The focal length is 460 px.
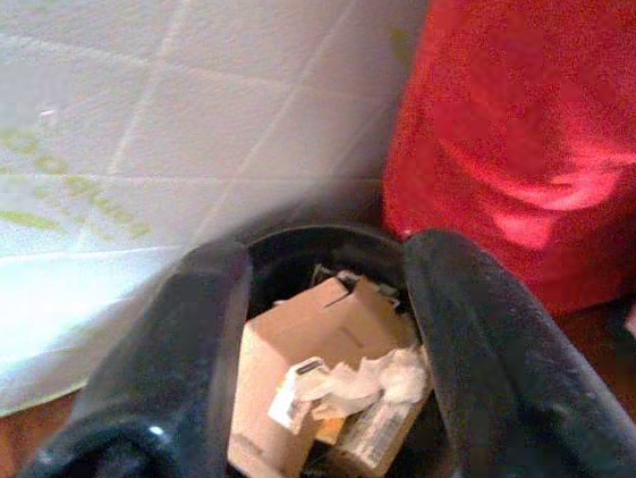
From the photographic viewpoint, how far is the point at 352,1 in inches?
10.87

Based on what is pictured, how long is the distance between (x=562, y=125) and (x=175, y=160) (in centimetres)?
26.4

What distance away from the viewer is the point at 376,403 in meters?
0.458

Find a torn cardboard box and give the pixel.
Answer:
(303,343)

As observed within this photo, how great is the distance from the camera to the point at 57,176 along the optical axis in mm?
304

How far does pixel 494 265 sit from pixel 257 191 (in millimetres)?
393

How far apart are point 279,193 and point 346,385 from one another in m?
0.209

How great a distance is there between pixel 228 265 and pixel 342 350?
411mm

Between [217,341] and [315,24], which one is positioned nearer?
[217,341]

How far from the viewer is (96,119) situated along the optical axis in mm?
273

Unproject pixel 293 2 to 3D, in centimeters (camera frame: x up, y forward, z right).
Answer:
(13.7, 25.7, -1.5)

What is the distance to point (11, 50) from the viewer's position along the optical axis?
211 mm

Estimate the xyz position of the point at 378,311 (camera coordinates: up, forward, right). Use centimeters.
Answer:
(-7.7, 48.0, 6.3)

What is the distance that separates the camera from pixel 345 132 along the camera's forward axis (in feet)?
1.385

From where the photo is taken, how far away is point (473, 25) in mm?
194

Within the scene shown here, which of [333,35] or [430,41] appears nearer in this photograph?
[430,41]

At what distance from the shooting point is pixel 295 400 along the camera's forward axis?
0.465m

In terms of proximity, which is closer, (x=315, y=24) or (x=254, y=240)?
(x=315, y=24)
